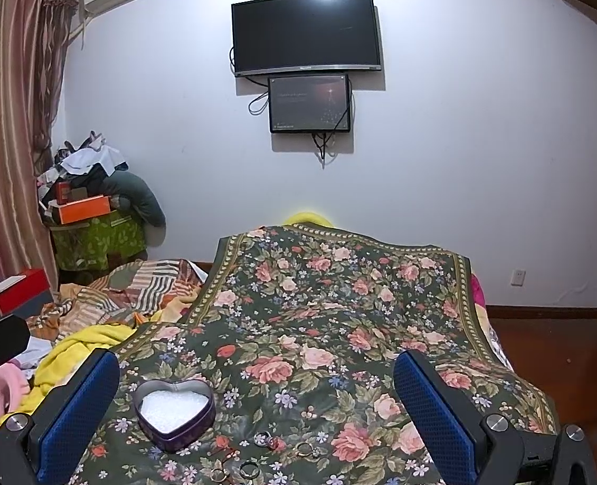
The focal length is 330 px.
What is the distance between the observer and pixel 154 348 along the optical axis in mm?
458

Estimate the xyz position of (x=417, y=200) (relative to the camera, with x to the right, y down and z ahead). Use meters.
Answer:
(0.601, -0.212, 1.563)

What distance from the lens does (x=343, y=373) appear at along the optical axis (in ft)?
1.370

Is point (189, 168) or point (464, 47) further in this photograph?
point (189, 168)

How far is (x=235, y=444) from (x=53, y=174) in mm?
1963

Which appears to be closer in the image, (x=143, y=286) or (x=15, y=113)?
(x=143, y=286)

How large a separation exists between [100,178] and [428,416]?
1783 millimetres

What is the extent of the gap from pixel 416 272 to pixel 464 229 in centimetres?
89.5

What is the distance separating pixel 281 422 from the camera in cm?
34.5

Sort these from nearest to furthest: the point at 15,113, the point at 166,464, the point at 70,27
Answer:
the point at 166,464, the point at 15,113, the point at 70,27

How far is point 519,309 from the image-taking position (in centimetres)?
159.4

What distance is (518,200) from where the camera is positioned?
4.744ft

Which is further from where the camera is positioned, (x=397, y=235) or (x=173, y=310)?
(x=397, y=235)

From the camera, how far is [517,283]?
1567 millimetres

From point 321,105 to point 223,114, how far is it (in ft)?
1.735

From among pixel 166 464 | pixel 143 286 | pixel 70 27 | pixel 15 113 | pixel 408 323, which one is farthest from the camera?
pixel 70 27

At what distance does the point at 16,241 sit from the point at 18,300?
2.306ft

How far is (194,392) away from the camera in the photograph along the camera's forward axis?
0.364 metres

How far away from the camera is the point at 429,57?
133.5cm

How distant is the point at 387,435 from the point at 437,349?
1.232ft

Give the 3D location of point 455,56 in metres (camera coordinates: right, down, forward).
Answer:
(0.814, -0.929, 1.305)

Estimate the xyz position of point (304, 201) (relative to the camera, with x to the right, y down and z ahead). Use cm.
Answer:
(3.1, -21.1, 167.5)

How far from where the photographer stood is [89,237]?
1432 millimetres
